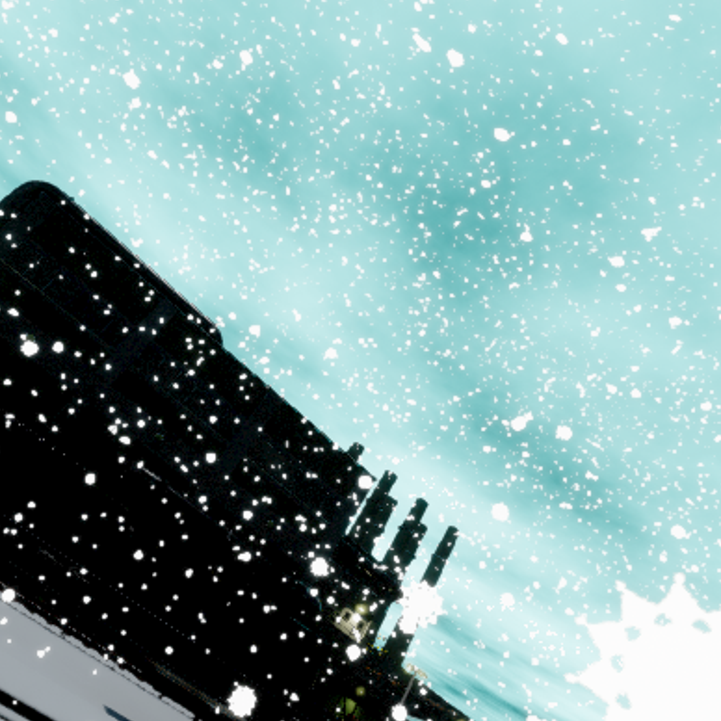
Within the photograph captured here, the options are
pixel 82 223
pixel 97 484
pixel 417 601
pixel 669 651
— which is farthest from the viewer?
pixel 82 223

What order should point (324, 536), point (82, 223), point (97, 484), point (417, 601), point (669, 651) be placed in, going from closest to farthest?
point (669, 651), point (417, 601), point (97, 484), point (82, 223), point (324, 536)

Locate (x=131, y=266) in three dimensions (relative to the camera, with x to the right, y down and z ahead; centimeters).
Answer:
(-1302, -520, 3309)

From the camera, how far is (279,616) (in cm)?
2784

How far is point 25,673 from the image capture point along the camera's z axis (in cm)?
1238

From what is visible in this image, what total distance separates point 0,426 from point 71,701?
14.2m

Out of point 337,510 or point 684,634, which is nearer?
point 684,634

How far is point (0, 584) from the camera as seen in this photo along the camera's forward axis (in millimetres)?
19530

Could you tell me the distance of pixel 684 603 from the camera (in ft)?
1.45

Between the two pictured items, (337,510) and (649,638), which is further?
(337,510)

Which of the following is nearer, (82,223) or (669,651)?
(669,651)

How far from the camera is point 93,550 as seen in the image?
29129 millimetres

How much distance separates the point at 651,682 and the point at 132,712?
21530mm

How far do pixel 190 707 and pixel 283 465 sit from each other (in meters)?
19.1

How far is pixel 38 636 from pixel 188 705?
18.5ft

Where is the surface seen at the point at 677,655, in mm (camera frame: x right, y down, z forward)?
(220, 207, 423)

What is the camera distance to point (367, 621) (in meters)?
53.5

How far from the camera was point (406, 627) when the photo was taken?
171 inches

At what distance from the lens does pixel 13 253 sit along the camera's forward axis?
2943 cm

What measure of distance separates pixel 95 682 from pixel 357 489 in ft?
68.3

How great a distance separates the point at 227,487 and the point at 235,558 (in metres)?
3.86

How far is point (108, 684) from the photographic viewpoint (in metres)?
18.4

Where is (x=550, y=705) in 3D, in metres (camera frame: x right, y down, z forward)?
(5.03, 9.24, 16.02)
